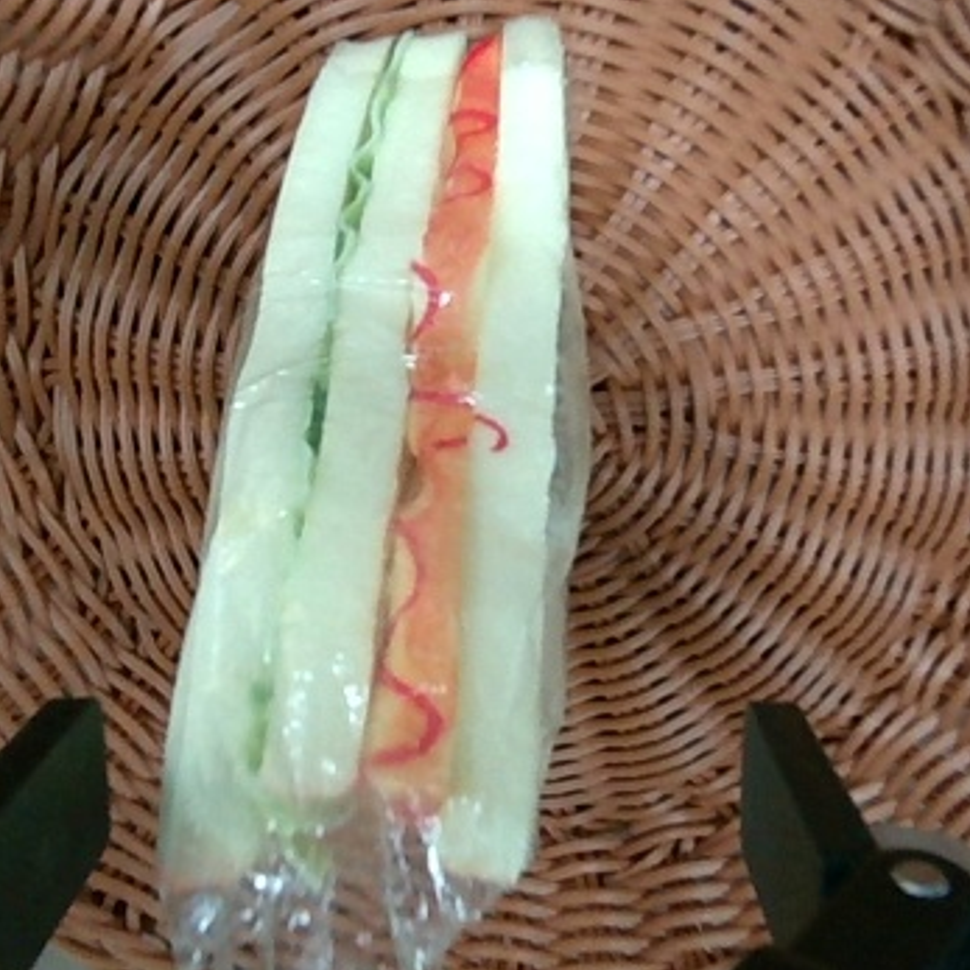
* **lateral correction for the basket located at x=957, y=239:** Right.
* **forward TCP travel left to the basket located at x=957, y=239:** 7.6 cm.
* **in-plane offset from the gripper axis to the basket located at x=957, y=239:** Right by 10.6 cm, up by 6.9 cm.
